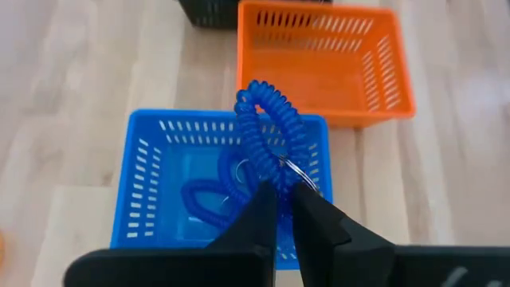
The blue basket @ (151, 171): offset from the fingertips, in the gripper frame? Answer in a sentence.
The gripper should go 10.0 cm left, 4.0 cm down and 10.2 cm forward.
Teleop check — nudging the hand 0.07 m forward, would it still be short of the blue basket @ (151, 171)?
Yes.
